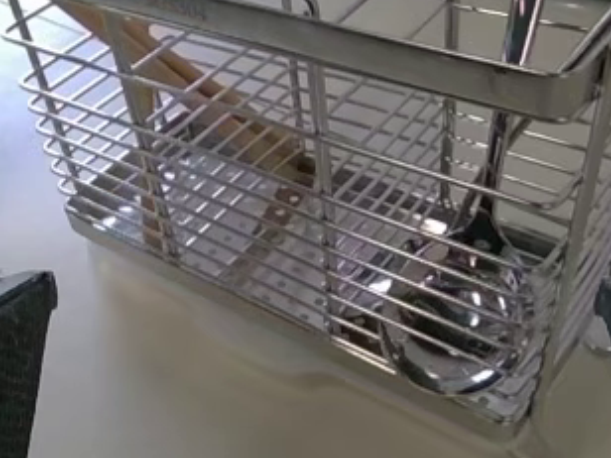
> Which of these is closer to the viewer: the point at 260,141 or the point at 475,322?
the point at 475,322
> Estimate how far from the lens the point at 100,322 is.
303 millimeters
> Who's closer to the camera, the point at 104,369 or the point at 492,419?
the point at 492,419
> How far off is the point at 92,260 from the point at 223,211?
67 millimeters
